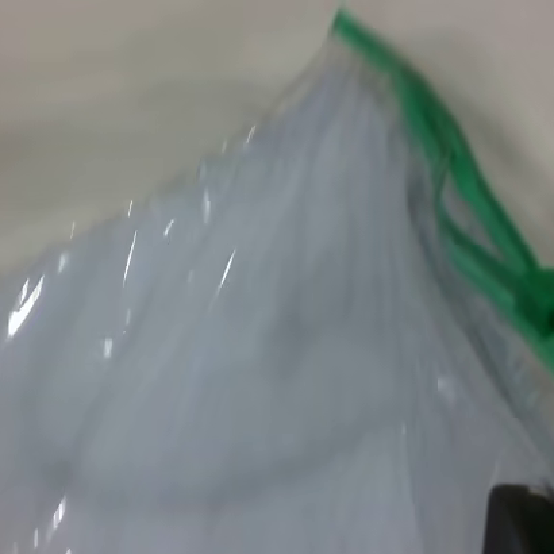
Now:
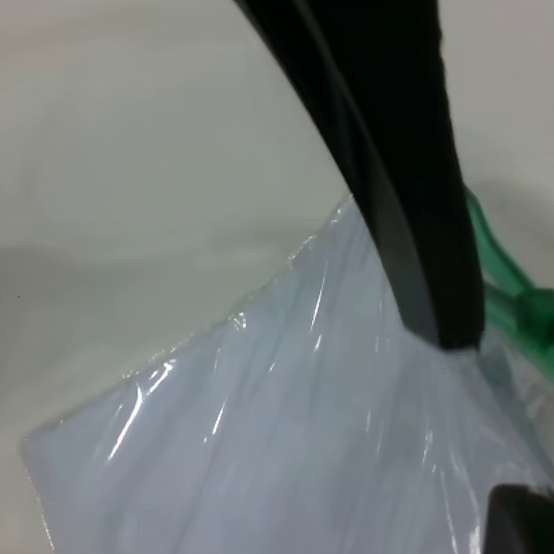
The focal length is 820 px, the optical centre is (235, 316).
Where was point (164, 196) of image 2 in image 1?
[70, 75]
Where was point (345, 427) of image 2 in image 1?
[258, 313]
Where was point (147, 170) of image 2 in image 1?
[52, 47]
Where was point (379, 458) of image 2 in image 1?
[291, 343]
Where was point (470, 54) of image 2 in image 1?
out of view
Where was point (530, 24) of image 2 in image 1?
out of view
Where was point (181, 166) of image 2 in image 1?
[88, 43]
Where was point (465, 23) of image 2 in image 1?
out of view
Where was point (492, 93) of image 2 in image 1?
out of view
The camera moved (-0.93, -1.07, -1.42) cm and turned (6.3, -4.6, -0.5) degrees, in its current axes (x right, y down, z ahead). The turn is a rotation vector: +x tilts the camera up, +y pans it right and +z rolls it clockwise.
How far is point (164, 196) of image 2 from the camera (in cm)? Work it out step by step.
In image 1: (70, 75)
Lens distortion: small
Corrected for the turn = (70, 75) rotated by (-6.3, 4.6, 0.5) degrees = (143, 172)
Shift in y = 172 - 196 = -24 px
Pixels from centre = 172 - 316 = -144 px
Depth = (focal length * move down - pixels from centre * move ahead) / shift = (820 * (-1.07) - (-144) * (-1.42)) / (-24) = (-877.4 - 204.48) / (-24) = -1081.88 / (-24) = 45.1 cm
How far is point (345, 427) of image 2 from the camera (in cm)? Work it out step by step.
In image 1: (258, 313)
Lens distortion: small
Corrected for the turn = (258, 313) rotated by (-6.3, 4.6, 0.5) degrees = (324, 404)
Shift in y = 404 - 427 = -23 px
Pixels from centre = 404 - 316 = 88 px
Depth = (focal length * move down - pixels from centre * move ahead) / shift = (820 * (-1.07) - 88 * (-1.42)) / (-23) = (-877.4 - (-124.96)) / (-23) = -752.44 / (-23) = 32.7 cm
